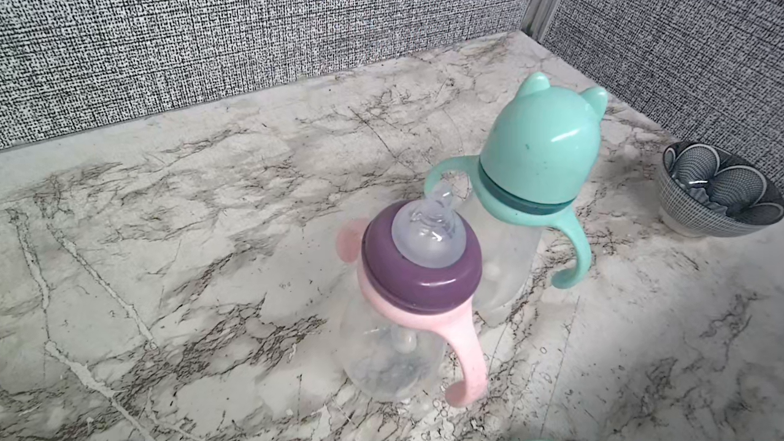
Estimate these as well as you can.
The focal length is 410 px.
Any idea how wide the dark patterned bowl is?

Around 0.121 m across.

